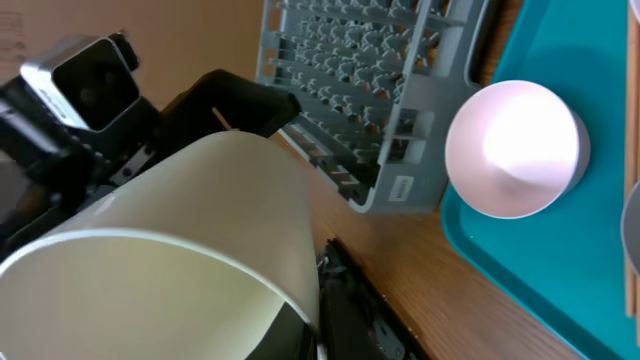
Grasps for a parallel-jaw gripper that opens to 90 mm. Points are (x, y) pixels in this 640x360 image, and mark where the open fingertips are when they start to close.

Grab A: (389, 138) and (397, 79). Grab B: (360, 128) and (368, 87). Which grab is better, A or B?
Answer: B

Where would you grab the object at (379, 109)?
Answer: [[361, 115], [372, 88]]

